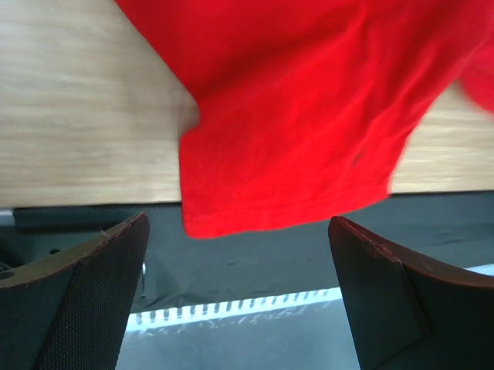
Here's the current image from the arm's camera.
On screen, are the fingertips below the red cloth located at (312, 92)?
Yes.
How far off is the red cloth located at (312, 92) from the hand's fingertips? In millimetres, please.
About 91mm.
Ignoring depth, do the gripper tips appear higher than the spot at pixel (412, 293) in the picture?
Yes.
